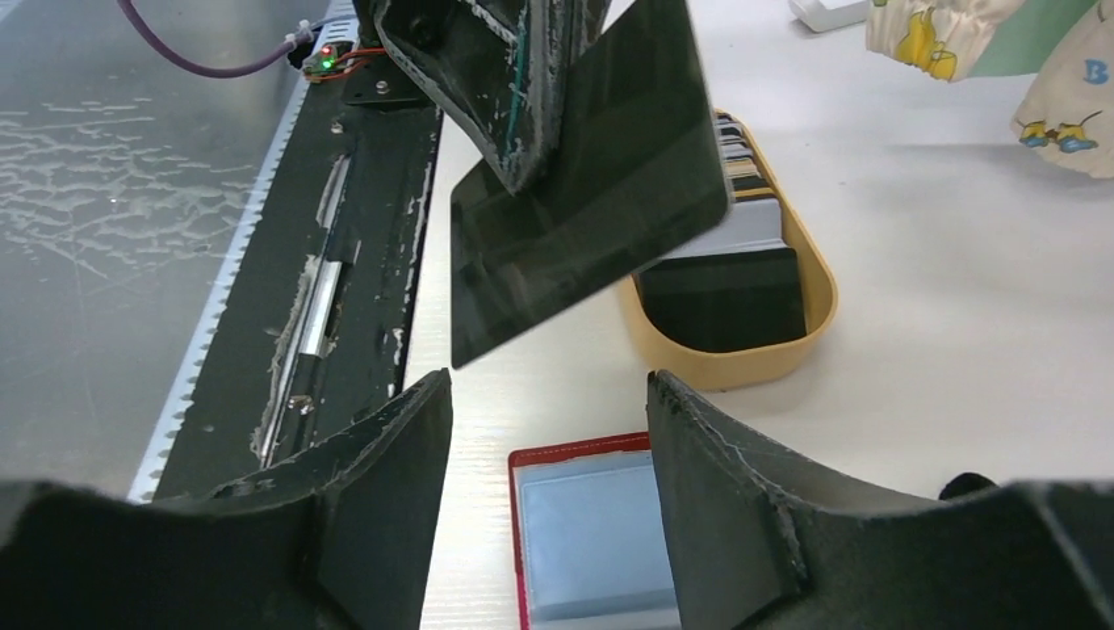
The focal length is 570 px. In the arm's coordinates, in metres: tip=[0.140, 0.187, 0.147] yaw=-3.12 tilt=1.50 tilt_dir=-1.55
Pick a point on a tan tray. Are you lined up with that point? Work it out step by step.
Tan tray: pixel (713, 370)
Where the gripper would land if it went straight down: (548, 380)
Error right in the image: about 0.074 m
Error up in the image: about 0.065 m
Image right, in the arm's axes = (cos(yaw), sin(yaw)) = (cos(-3.12), sin(-3.12)) = (-1.000, -0.022)
Image up, in the arm's axes = (-sin(yaw), cos(yaw)) = (0.022, -1.000)
Move = error right * image right + error up * image up = 0.074 * (-1.000, -0.022) + 0.065 * (0.022, -1.000) = (-0.073, -0.067) m
Target = tip + move = (0.140, 0.187) + (-0.073, -0.067) = (0.067, 0.120) m
Length of the move = sqrt((-0.073)^2 + (-0.067)^2) = 0.099 m
Lined up (within 0.02 m)? 0.099 >= 0.02, so no
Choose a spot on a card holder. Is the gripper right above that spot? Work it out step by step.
Card holder: pixel (593, 571)
Where the gripper would land if it went straight down: (548, 380)
Error right in the image: about 0.013 m
Error up in the image: about -0.022 m
Image right, in the arm's axes = (cos(yaw), sin(yaw)) = (cos(-3.12), sin(-3.12)) = (-1.000, -0.022)
Image up, in the arm's axes = (-sin(yaw), cos(yaw)) = (0.022, -1.000)
Move = error right * image right + error up * image up = 0.013 * (-1.000, -0.022) + (-0.022) * (0.022, -1.000) = (-0.013, 0.022) m
Target = tip + move = (0.140, 0.187) + (-0.013, 0.022) = (0.127, 0.209) m
Length of the move = sqrt((-0.013)^2 + 0.022^2) = 0.026 m
Lined up (within 0.02 m)? 0.026 >= 0.02, so no
